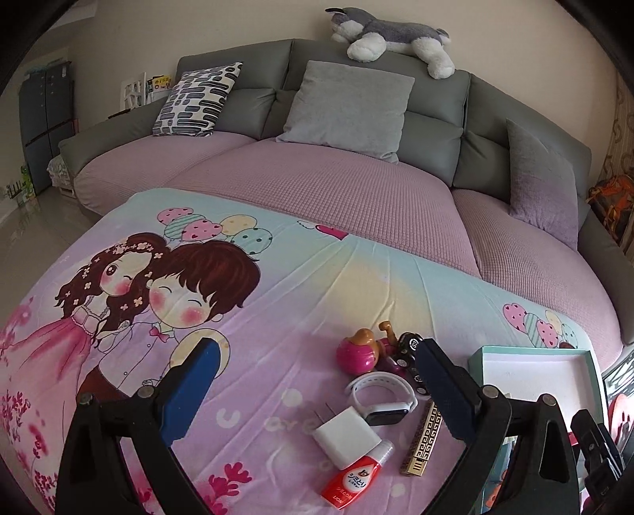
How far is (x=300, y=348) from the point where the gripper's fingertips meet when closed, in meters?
0.11

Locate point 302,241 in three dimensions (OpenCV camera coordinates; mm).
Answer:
(-19, -45, 350)

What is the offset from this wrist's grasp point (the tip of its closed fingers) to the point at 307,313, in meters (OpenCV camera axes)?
(-0.009, 0.009, 0.133)

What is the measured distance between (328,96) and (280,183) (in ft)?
1.45

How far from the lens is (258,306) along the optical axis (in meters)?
0.26

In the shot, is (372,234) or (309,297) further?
(372,234)

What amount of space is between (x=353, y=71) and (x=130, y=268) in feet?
2.91

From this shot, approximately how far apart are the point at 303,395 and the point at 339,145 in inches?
27.99

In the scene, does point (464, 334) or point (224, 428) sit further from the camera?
point (464, 334)

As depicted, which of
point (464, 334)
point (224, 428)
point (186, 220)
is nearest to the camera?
point (224, 428)

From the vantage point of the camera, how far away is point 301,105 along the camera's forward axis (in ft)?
2.23

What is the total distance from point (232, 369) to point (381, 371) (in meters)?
0.14

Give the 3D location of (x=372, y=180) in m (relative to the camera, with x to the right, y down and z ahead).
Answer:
(0.137, -0.224, 0.550)

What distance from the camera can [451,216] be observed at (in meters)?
0.52

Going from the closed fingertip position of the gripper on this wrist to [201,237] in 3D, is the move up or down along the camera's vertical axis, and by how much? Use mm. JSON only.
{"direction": "up", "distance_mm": 87}

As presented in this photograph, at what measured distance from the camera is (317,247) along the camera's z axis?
34.4 centimetres

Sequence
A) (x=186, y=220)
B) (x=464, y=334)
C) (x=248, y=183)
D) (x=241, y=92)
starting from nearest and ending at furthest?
1. (x=464, y=334)
2. (x=186, y=220)
3. (x=248, y=183)
4. (x=241, y=92)

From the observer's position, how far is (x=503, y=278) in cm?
39.1

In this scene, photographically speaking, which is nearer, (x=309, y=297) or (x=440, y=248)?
(x=309, y=297)

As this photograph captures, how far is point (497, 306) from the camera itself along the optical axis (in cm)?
29.7

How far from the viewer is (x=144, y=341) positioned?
0.689 feet

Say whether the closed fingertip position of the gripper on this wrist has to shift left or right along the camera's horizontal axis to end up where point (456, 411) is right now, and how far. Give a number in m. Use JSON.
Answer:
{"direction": "right", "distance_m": 0.051}

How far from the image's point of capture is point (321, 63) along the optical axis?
663 mm

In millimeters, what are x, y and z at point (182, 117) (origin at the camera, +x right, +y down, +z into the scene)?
(-560, -654, 753)

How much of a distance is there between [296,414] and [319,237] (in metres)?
0.25

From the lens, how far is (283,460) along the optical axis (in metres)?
0.16

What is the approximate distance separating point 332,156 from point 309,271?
0.47 m
